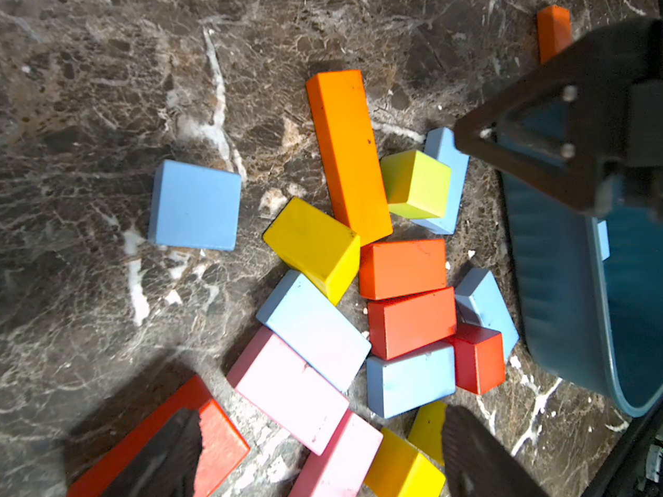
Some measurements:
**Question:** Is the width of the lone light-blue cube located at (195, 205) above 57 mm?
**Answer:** no

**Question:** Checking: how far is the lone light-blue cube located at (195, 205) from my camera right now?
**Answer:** about 134 mm

